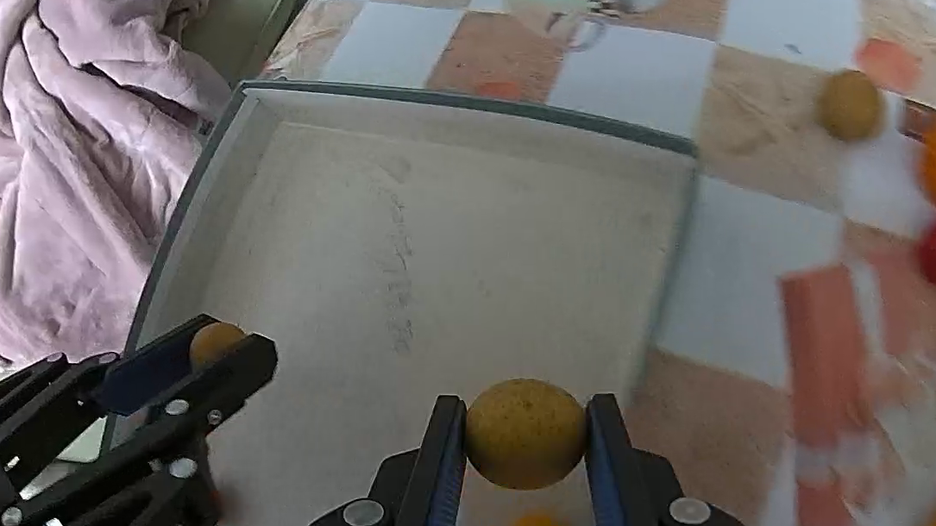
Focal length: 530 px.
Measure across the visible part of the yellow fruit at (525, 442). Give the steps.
True size ~ 2.5 cm
Edges: (525, 378), (525, 489)
Apparent size = 489 - 378 = 111 px
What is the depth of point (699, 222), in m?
0.179
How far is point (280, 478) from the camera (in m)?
0.189
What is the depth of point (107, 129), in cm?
40.2
